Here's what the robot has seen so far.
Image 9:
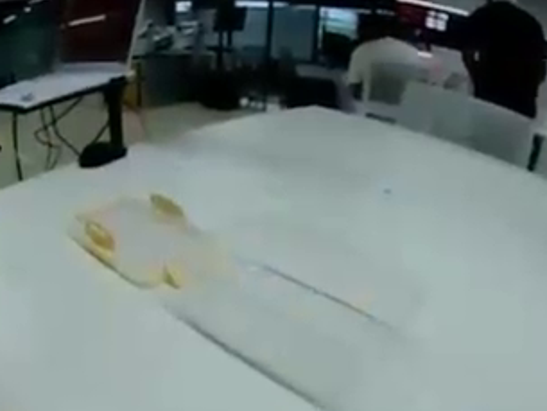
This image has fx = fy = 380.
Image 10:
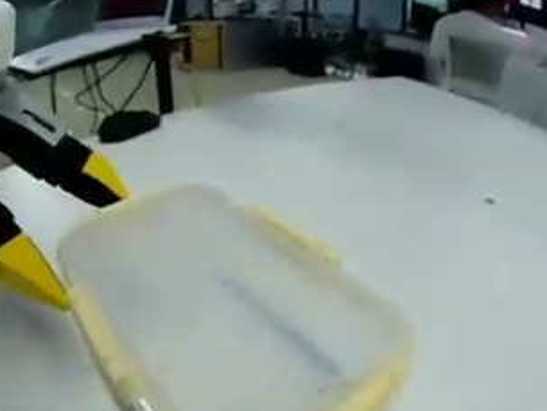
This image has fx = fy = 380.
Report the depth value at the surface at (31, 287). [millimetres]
156
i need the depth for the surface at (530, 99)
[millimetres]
831
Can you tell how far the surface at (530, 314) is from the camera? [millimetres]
240
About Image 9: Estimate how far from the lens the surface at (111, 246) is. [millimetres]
354
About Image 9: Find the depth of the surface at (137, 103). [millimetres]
5035
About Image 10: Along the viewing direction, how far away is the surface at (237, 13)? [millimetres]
4872
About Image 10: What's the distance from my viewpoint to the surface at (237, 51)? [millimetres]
4803
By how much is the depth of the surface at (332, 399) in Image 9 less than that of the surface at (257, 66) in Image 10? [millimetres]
4735
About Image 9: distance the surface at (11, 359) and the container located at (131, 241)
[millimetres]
196
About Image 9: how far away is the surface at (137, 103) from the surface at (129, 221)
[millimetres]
5133
